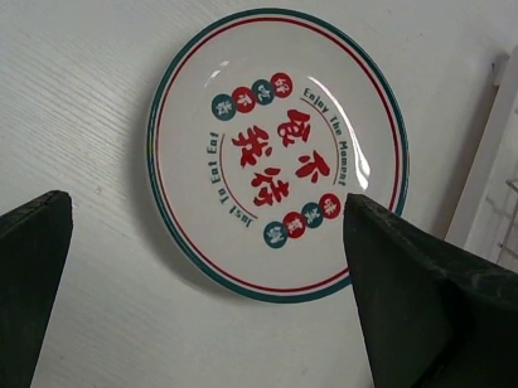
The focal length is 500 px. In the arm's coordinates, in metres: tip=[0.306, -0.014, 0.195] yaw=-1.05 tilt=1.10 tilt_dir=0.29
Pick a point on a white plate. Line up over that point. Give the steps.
White plate: at (275, 119)
Going straight down, the gripper lands at: (98, 219)
Error right in the picture ≈ 0.117 m
Error up in the picture ≈ 0.071 m
Picture right, in the arm's axes = (cos(yaw), sin(yaw)) = (cos(-1.05), sin(-1.05)) = (0.498, -0.867)
Picture up, in the arm's axes = (-sin(yaw), cos(yaw)) = (0.867, 0.498)
Move = error right × picture right + error up × picture up = 0.117 × (0.498, -0.867) + 0.071 × (0.867, 0.498) = (0.120, -0.066) m
Goal = tip + move = (0.306, -0.014) + (0.120, -0.066) = (0.426, -0.080) m
Distance to move = √(0.120² + (-0.066)²) = 0.137 m
Lined up to begin with (within 0.02 m)? 0.137 ≥ 0.02, so no
